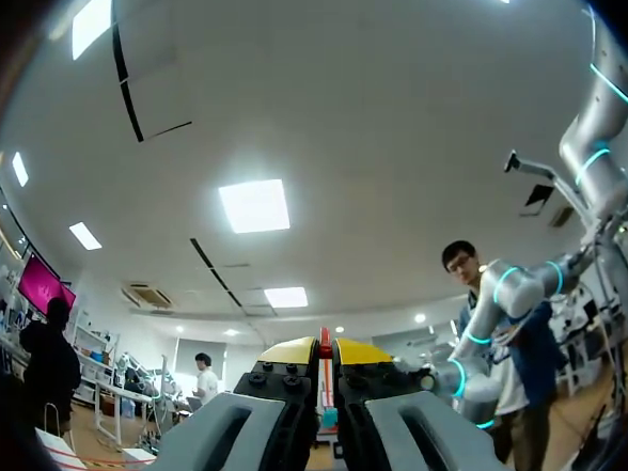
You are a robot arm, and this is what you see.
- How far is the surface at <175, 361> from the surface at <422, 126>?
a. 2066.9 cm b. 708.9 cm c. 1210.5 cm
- b
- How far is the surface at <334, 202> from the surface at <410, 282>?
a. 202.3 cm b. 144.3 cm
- a
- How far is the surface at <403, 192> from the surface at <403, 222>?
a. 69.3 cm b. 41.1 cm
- b
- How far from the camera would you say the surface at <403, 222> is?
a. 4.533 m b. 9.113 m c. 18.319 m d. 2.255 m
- d
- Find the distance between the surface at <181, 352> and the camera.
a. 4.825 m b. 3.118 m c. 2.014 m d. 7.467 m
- a
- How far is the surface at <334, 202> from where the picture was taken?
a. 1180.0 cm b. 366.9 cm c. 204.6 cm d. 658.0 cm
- c
